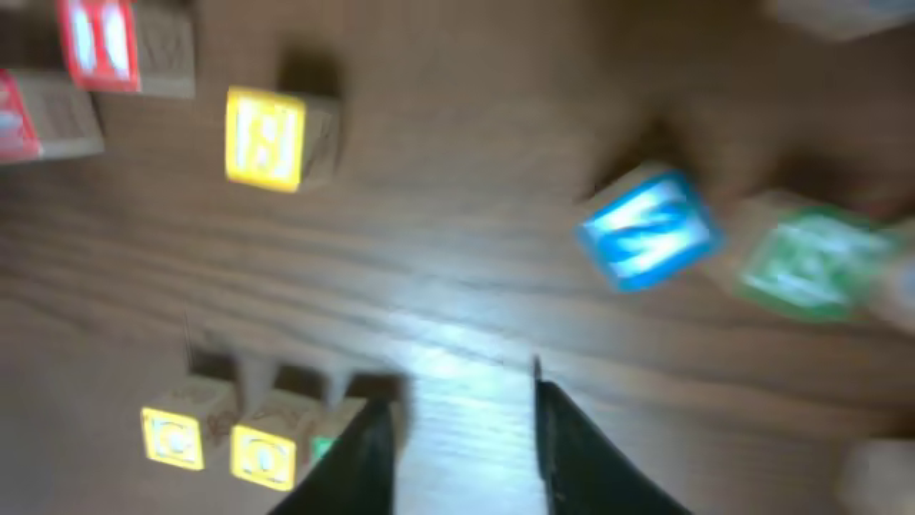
<question>In this photo, is the yellow cube at (272, 437) on the left or the right side of the gripper?
a. right
b. left</question>
<answer>b</answer>
<question>Which way — right or left — should the gripper move to back off from the blue-faced cube at (649, 233)?
a. left
b. right</question>
<answer>a</answer>
<question>Choose right or left: which way should the yellow block at (265, 115) move to be centred horizontally in this photo?
a. left
b. right</question>
<answer>b</answer>
<question>Moving forward 0.1 metres, would the gripper's fingertips go farther than the blue-faced cube at (649, 233)?
a. Yes
b. No</question>
<answer>a</answer>
<question>Image-space vertical direction needed to move the yellow cube at (272, 437) onto the yellow block at (265, 115): up or down?
a. up
b. down</question>
<answer>a</answer>
<question>Compared with the yellow block at (265, 115), is the blue-faced cube at (649, 233) down or up in the picture?
a. down
b. up</question>
<answer>a</answer>
